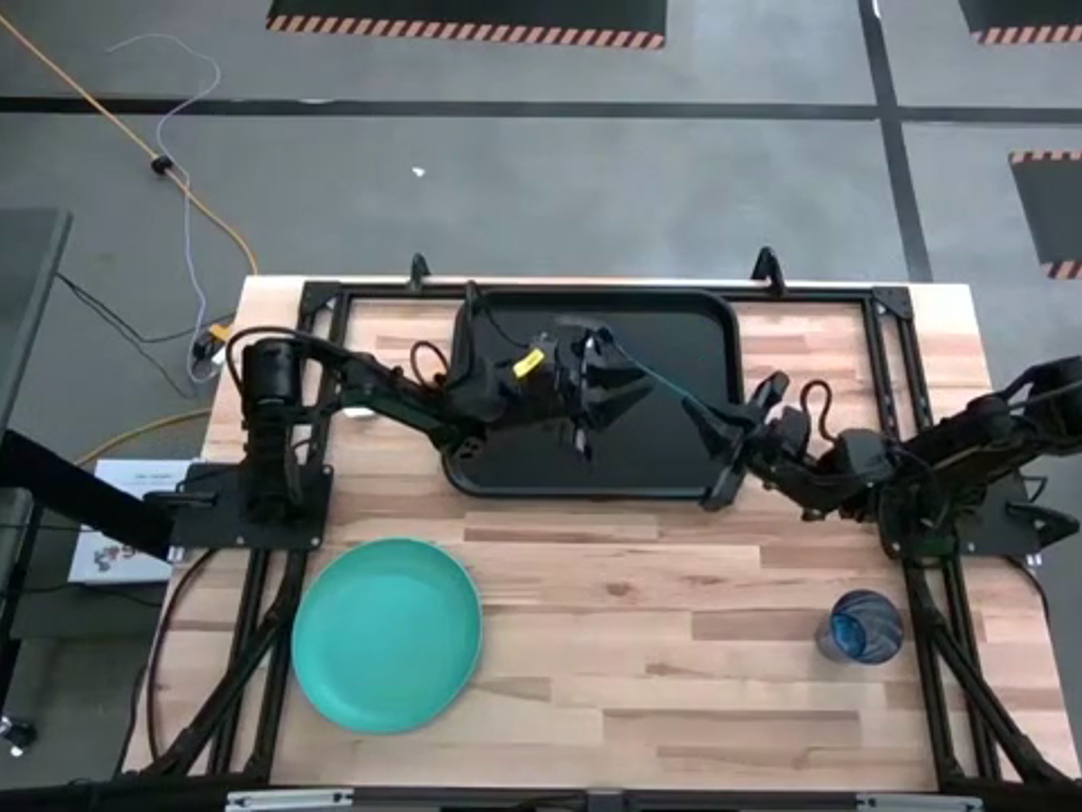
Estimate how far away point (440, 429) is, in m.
0.860
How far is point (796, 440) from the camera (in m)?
0.746
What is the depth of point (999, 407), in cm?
70.1
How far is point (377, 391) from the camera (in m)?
0.745
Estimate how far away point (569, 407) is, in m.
0.822
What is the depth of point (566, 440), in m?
0.780
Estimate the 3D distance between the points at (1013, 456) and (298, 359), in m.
0.762
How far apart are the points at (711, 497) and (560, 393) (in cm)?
20.8
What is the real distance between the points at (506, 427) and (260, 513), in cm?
34.6
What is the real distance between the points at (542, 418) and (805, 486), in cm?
31.2
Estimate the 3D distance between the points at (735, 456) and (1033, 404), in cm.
30.5
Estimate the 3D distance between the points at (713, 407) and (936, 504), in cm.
32.7
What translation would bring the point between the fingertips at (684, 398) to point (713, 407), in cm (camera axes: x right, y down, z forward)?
3.3, 1.0, -0.4
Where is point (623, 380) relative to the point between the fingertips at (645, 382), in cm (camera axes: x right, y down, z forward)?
-2.5, -0.3, 2.5
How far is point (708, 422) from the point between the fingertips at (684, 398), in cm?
4.0
